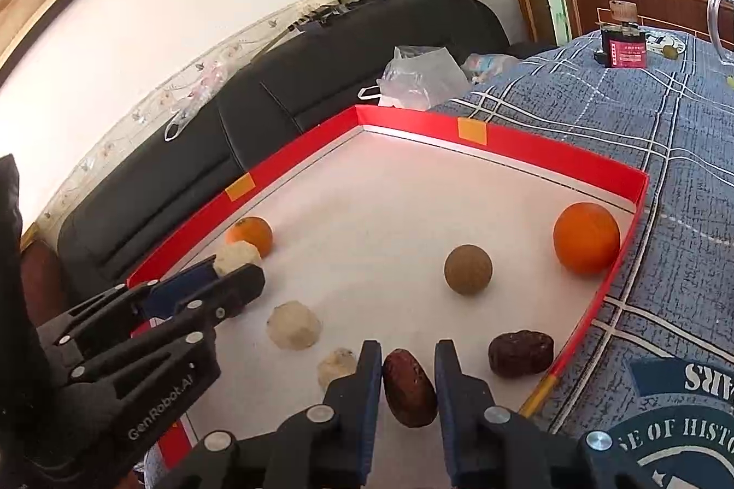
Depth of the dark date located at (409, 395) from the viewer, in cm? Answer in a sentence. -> Seen from the camera, the dark date located at (409, 395) lies at a depth of 11cm.
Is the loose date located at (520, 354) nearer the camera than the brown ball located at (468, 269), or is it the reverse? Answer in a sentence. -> The loose date located at (520, 354) and the brown ball located at (468, 269) differ in depth, and the closer of them is the loose date.
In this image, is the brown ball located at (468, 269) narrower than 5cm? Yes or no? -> Yes
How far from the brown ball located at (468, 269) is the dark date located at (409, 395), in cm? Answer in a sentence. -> The distance separating the dark date located at (409, 395) and the brown ball located at (468, 269) is roughly 6cm.
